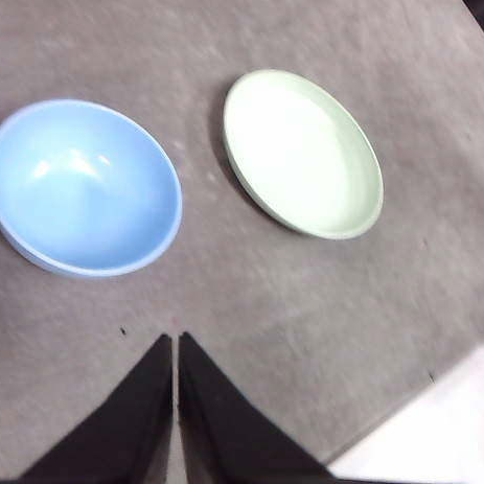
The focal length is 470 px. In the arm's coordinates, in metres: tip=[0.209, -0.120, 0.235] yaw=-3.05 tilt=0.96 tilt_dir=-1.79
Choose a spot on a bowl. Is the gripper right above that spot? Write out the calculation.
Bowl: pixel (83, 186)
Spot straight below the gripper: (41, 450)
Offset right in the image ≈ 0.003 m
Offset up in the image ≈ 0.187 m
Image right, in the arm's axes = (cos(yaw), sin(yaw)) = (cos(-3.05), sin(-3.05)) = (-0.996, -0.091)
Image up, in the arm's axes = (-sin(yaw), cos(yaw)) = (0.091, -0.996)
Move = offset right × image right + offset up × image up = 0.003 × (-0.996, -0.091) + 0.187 × (0.091, -0.996) = (0.014, -0.187) m
Goal = tip + move = (0.209, -0.120) + (0.014, -0.187) = (0.223, -0.307) m
Length of the move = √(0.014² + (-0.187)²) = 0.188 m
Lined up (within 0.02 m)? 0.188 ≥ 0.02, so no
